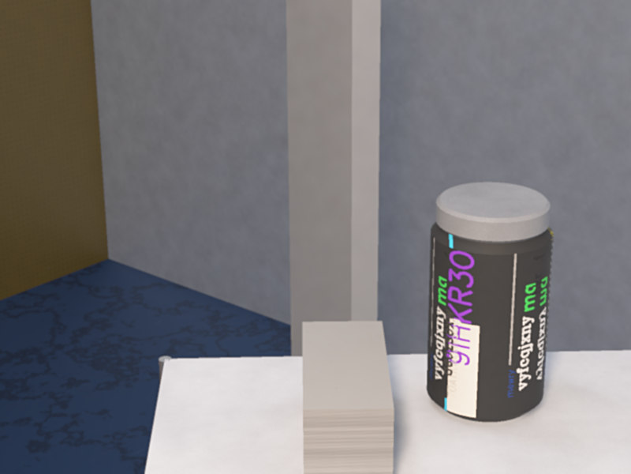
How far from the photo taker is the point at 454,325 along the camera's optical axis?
2.507ft

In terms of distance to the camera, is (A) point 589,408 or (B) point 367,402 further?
(A) point 589,408

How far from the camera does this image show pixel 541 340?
775mm

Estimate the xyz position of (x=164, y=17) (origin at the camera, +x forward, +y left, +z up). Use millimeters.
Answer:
(4206, 480, 695)

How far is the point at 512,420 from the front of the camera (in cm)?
78.6

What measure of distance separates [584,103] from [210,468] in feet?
8.84

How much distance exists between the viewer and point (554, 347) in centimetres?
356.3

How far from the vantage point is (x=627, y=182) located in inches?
128.90

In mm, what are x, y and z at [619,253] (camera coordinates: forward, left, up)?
(3348, -768, -43)

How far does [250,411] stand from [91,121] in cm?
384.6

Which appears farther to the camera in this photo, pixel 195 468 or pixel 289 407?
pixel 289 407

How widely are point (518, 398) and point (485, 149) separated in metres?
2.79

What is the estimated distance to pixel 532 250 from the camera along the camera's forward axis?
745mm

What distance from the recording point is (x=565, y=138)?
11.013 feet

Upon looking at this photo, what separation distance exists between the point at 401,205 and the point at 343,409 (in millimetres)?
3095

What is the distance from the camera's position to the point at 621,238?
3330mm

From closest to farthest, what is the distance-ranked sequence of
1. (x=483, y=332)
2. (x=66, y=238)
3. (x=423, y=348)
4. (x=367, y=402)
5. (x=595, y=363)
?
(x=367, y=402) → (x=483, y=332) → (x=595, y=363) → (x=423, y=348) → (x=66, y=238)

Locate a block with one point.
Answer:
[346, 399]
